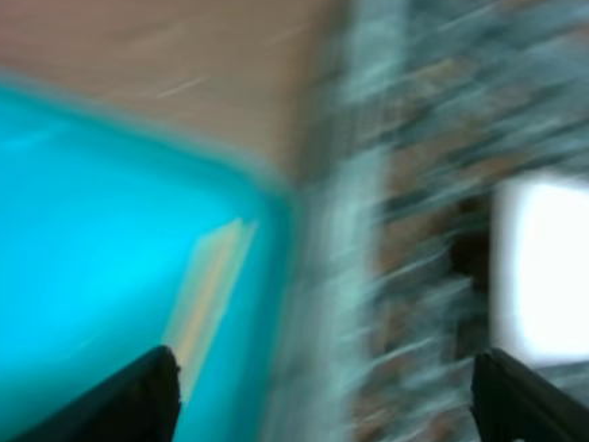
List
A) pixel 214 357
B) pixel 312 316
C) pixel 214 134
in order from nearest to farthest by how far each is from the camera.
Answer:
pixel 312 316, pixel 214 357, pixel 214 134

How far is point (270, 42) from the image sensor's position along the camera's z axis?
1.000ft

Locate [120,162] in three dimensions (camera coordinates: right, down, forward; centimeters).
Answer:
(-10.1, -3.4, 26.2)

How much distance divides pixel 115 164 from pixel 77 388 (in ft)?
0.40

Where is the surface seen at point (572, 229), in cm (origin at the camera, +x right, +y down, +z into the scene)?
(14.0, 0.4, 21.1)

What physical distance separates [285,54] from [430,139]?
120mm

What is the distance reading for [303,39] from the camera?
0.31m

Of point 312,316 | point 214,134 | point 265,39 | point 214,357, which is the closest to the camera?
point 312,316

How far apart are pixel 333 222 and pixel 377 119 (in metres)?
0.11

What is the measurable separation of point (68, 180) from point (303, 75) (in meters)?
0.16

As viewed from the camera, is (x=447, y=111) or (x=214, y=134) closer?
(x=214, y=134)

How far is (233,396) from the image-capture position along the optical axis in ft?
0.84

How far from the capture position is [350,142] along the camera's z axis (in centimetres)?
22.0

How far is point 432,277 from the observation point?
0.29m

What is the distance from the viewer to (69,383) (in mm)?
238

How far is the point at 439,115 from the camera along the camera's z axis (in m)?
0.32

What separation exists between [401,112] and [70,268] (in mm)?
233

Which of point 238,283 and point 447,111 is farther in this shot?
point 447,111

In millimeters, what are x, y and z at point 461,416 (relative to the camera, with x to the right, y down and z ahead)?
(111, 130, 285)

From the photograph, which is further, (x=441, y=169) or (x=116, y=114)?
(x=441, y=169)

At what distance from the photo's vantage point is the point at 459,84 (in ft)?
1.05

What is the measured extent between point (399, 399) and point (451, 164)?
0.547 ft

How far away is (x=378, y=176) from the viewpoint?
299 millimetres
